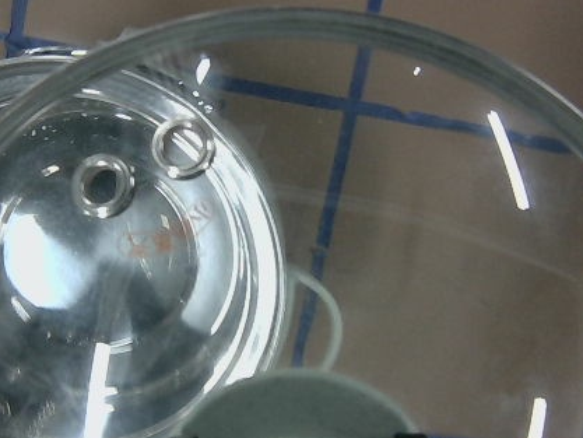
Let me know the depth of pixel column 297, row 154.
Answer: 471 mm
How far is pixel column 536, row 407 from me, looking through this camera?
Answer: 510 mm
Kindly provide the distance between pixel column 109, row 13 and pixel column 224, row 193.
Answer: 175 mm
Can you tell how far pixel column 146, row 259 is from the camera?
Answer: 373 mm
